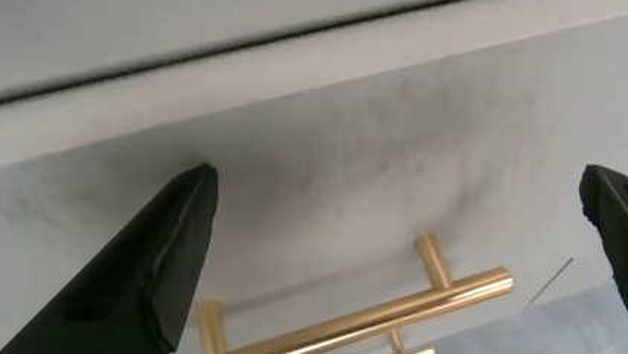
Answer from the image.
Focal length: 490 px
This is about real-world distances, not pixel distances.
Distance (the spot at pixel (x=129, y=42), the spot at pixel (x=593, y=313)): 740 mm
farther from camera (the spot at pixel (x=22, y=9) vs the spot at pixel (x=259, y=39)): the spot at pixel (x=259, y=39)
camera-to-spot at pixel (x=593, y=313) distance: 662 mm
the spot at pixel (x=28, y=25) depth value: 116 mm
sensor-to-spot at pixel (x=129, y=42) distance: 126 mm
depth at the spot at pixel (x=222, y=11): 127 mm
spatial distance the spot at pixel (x=259, y=39) to the spot at pixel (x=222, y=11): 14 mm
3D dist the spot at pixel (x=22, y=9) to the spot at pixel (x=28, y=25): 4 mm
